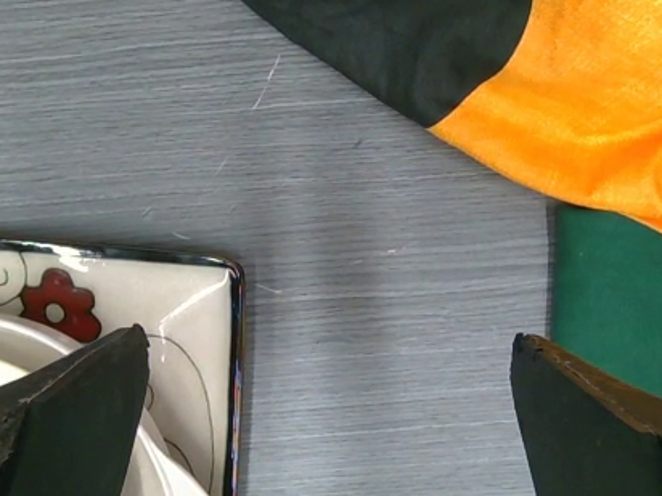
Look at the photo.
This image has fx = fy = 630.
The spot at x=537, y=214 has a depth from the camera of 294 mm.
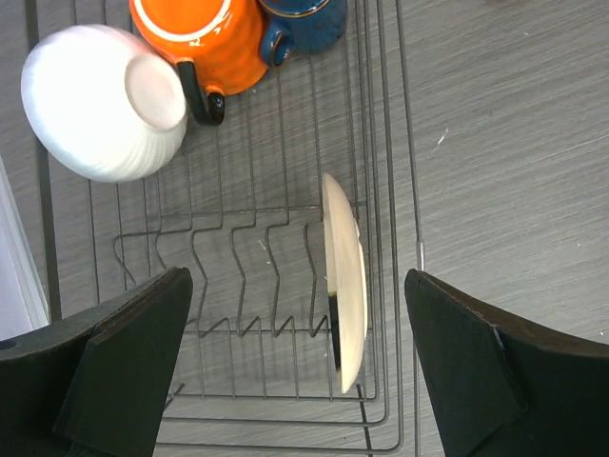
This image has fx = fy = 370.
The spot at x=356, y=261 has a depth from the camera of 218 mm.
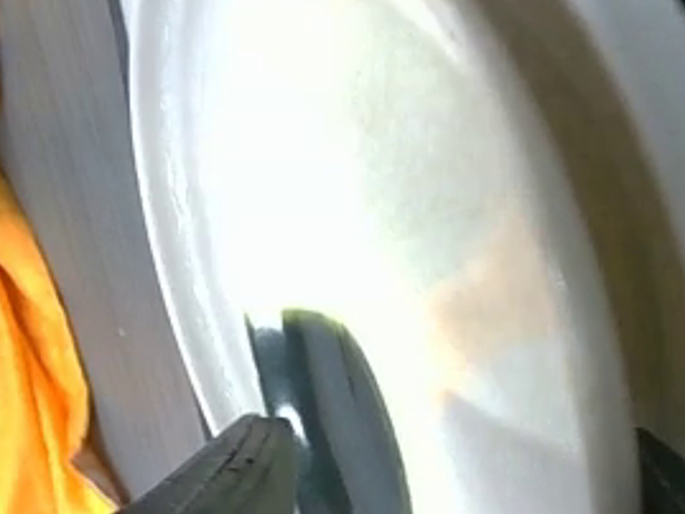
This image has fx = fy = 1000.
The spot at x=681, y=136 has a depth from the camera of 117 mm.
